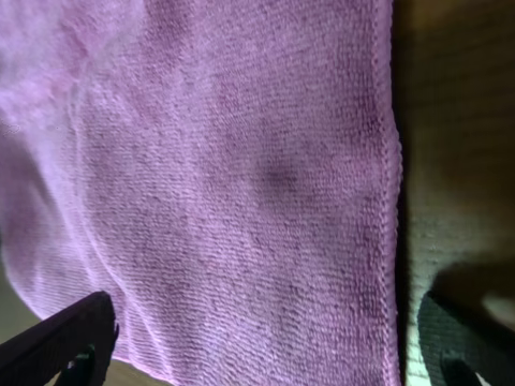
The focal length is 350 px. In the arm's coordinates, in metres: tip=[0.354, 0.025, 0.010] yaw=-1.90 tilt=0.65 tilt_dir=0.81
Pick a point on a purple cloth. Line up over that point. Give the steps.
Purple cloth: pixel (188, 134)
Spot straight below the gripper: (303, 287)
Error right in the image ≈ -0.053 m
Error up in the image ≈ 0.048 m
Image right, in the arm's axes = (cos(yaw), sin(yaw)) = (cos(-1.90), sin(-1.90)) = (-0.323, -0.946)
Image up, in the arm's axes = (-sin(yaw), cos(yaw)) = (0.946, -0.323)
Move = error right * image right + error up * image up = -0.053 * (-0.323, -0.946) + 0.048 * (0.946, -0.323) = (0.063, 0.035) m
Goal = tip + move = (0.354, 0.025) + (0.063, 0.035) = (0.417, 0.060) m
Length of the move = sqrt(0.063^2 + 0.035^2) = 0.072 m
Already lined up (within 0.02 m)? 0.072 >= 0.02, so no
